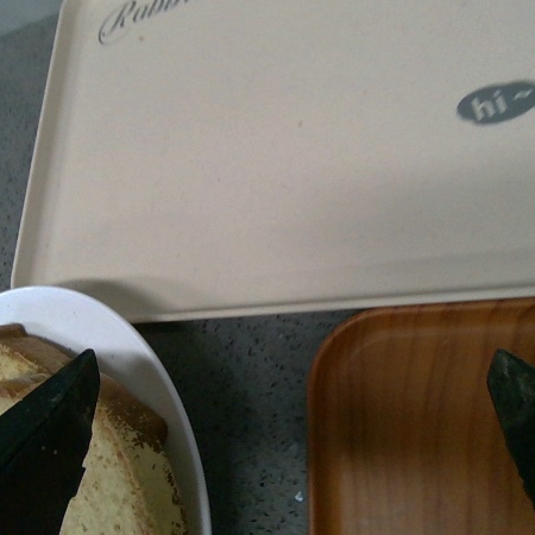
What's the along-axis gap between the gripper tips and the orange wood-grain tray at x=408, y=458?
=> Around 35 millimeters to go.
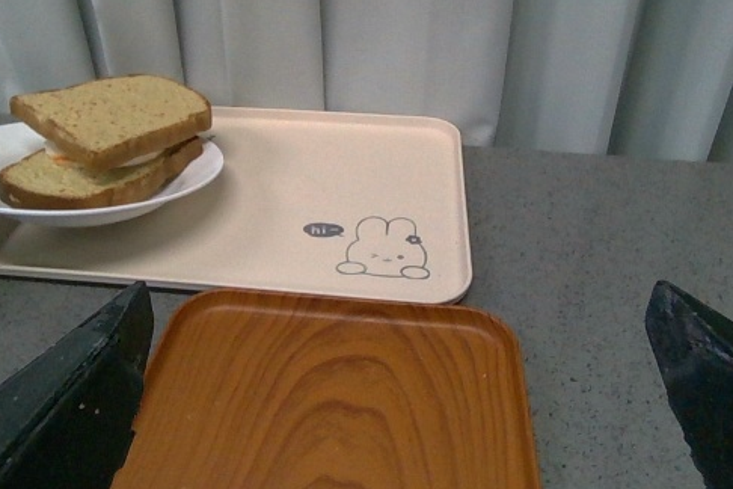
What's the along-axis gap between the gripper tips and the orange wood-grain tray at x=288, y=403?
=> Around 156 millimeters to go.
